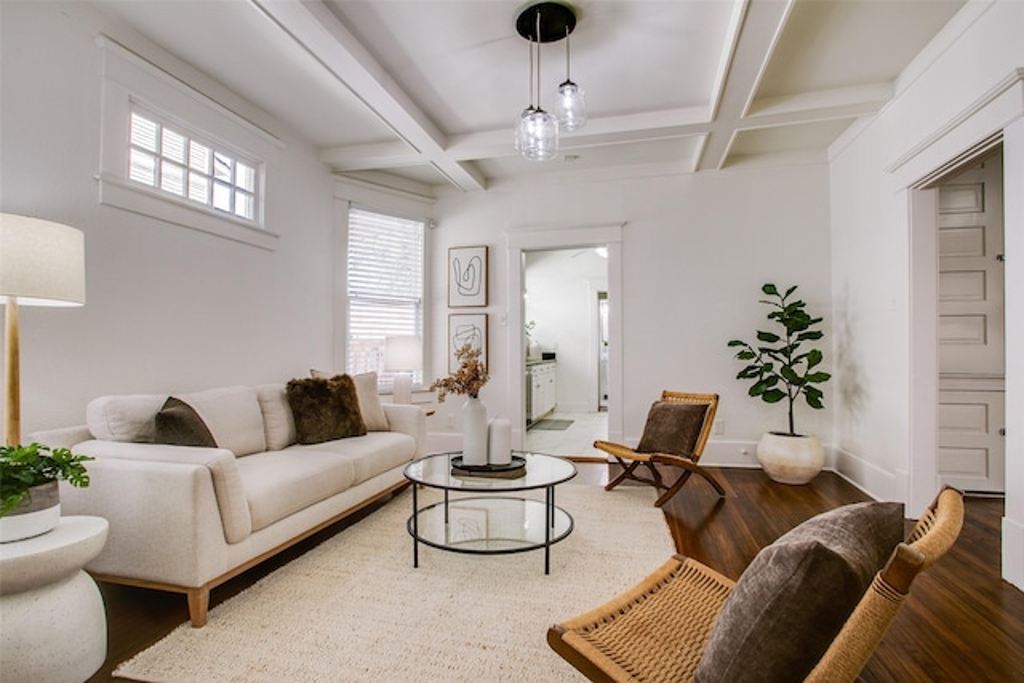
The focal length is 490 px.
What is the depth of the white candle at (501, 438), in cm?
268.2
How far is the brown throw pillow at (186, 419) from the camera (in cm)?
227.8
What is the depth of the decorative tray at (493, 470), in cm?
258.6
